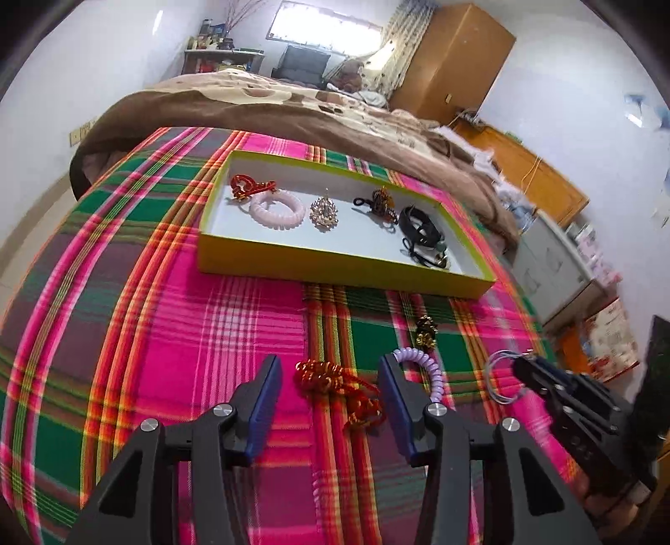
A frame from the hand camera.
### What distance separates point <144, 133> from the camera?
about 453 mm

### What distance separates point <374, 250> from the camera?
about 241 mm

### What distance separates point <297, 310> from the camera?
about 171 mm

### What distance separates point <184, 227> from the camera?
about 181 mm

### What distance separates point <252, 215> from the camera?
about 212 mm

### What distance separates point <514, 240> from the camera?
about 897 mm

